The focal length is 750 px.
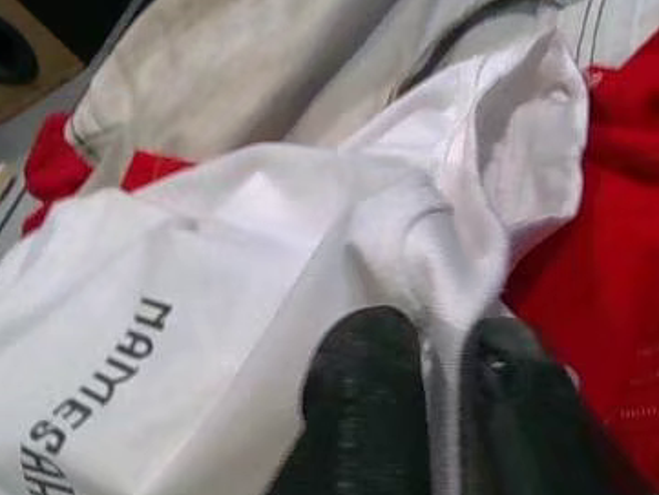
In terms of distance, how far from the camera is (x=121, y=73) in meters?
0.466

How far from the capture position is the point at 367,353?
7.8cm

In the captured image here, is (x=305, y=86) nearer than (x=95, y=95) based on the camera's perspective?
Yes

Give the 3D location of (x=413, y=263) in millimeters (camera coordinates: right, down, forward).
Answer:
(12, 2, 102)

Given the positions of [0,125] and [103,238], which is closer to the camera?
[103,238]

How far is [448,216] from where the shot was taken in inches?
4.29

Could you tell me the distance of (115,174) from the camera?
1.303ft

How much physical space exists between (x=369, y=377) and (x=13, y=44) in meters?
0.866

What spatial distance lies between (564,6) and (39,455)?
0.245 metres

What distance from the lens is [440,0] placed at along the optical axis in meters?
0.317

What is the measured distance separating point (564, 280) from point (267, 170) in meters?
0.102

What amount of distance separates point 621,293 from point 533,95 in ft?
0.263

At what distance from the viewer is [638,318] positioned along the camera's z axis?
16.6cm

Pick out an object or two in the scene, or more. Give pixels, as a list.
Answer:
- white shirt [150, 455]

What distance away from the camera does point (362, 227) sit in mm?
116

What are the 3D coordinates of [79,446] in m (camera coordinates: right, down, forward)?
(-0.057, 0.045, 0.168)

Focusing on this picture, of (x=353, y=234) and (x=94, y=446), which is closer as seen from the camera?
(x=353, y=234)

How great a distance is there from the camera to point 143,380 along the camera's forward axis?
171 millimetres
